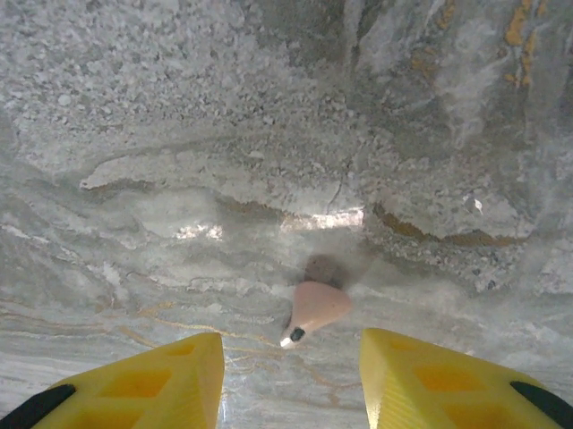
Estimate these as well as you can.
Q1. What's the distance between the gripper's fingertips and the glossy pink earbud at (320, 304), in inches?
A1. 0.7 in

